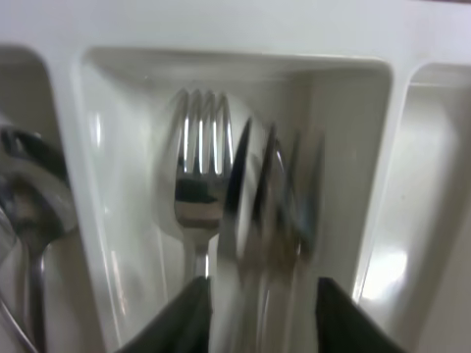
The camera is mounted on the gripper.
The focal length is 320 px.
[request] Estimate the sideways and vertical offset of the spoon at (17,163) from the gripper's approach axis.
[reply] 9.0 cm left and 2.7 cm up.
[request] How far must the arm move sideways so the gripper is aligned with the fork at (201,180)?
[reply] 2.6 cm left.
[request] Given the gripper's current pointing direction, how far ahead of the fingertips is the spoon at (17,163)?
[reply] 3.5 cm.
